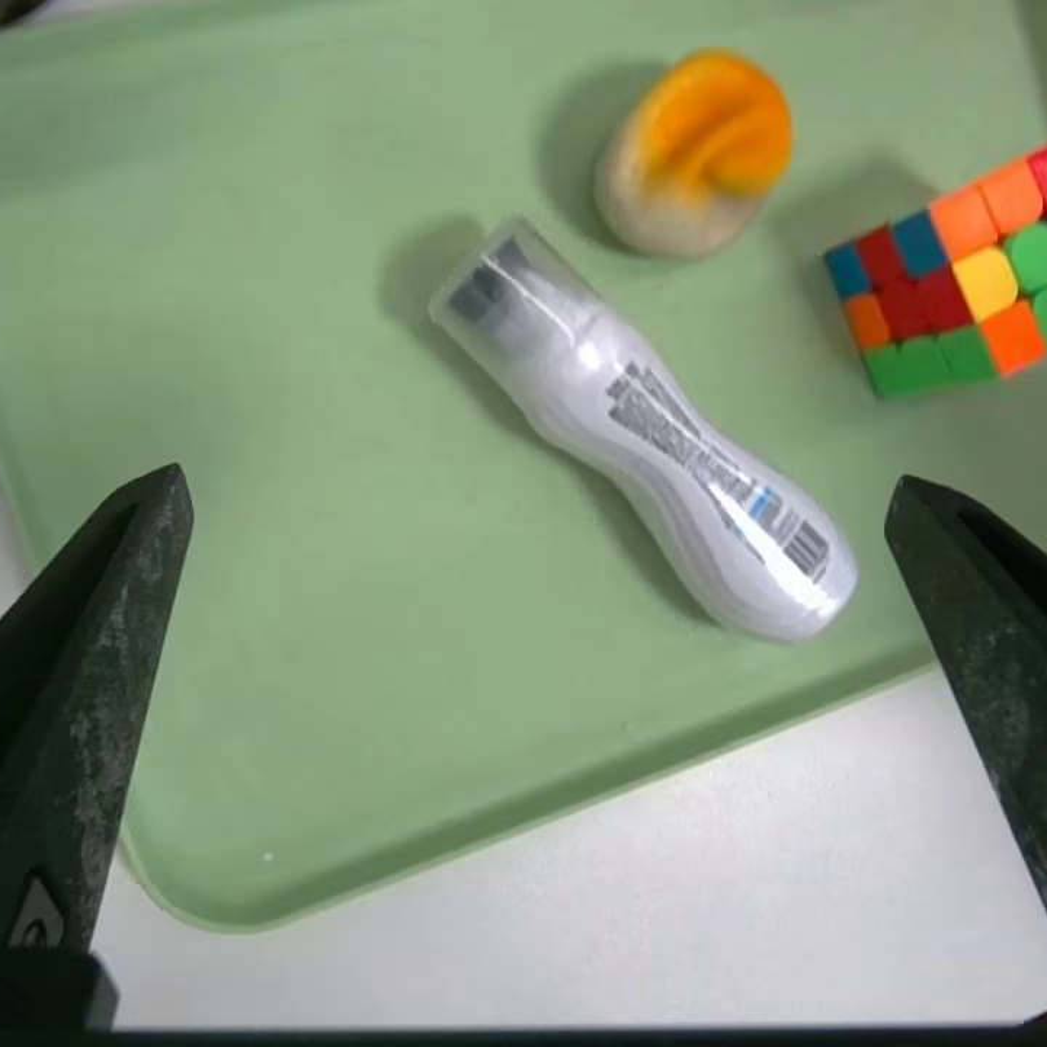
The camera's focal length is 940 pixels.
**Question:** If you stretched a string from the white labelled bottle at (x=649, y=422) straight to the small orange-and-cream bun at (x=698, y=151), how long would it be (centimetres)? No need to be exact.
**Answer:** About 8 cm.

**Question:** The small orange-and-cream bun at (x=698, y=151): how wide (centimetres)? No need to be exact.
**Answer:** About 6 cm.

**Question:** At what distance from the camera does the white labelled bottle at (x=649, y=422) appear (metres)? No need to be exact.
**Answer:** About 0.27 m.

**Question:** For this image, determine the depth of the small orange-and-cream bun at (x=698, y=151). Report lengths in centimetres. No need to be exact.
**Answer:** About 27 cm.

